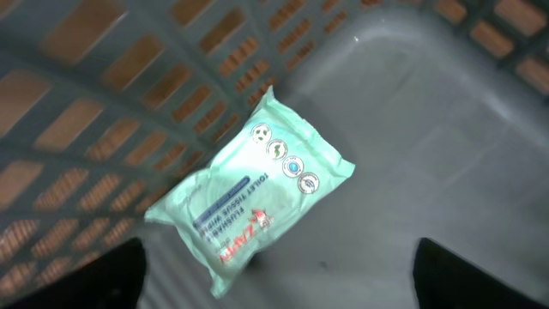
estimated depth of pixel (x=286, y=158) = 189 mm.
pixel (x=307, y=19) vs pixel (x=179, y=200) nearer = Pixel (x=307, y=19).
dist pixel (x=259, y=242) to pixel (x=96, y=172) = 107 mm.
